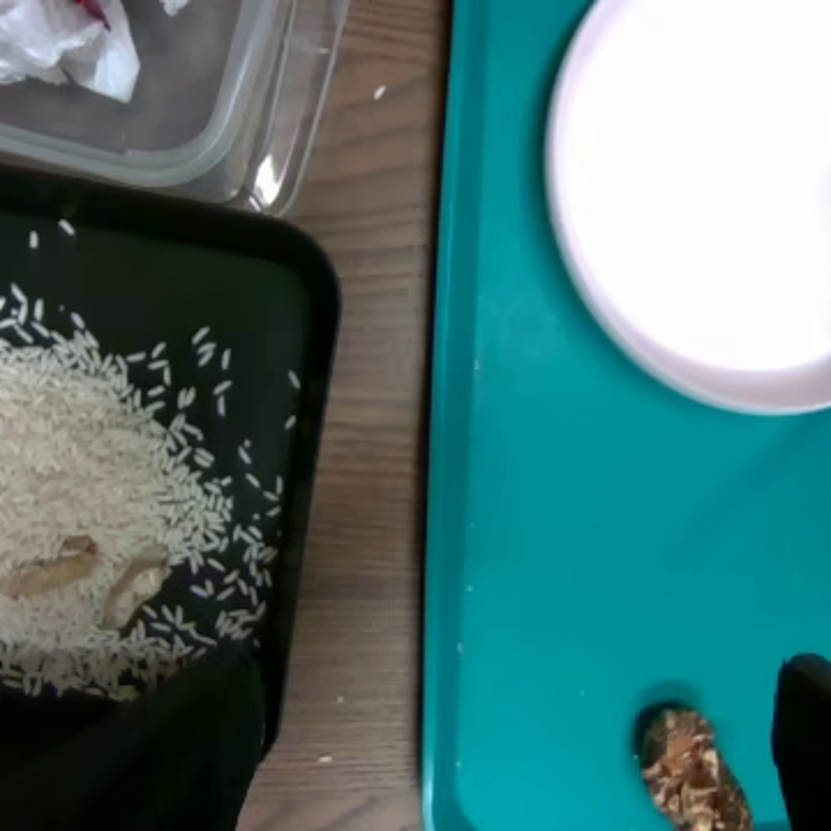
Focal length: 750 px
need the TCP aimed at the white bowl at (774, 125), camera frame up or down? -> Up
sideways + vertical offset from gripper axis to the black tray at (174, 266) -> 0.119 m left, then 0.006 m up
Which way should I jog the tool to line it up with the white bowl, left or right? -> Right
Tell me the along-axis distance from the gripper's tips to the black tray. -> Approximately 0.183 m
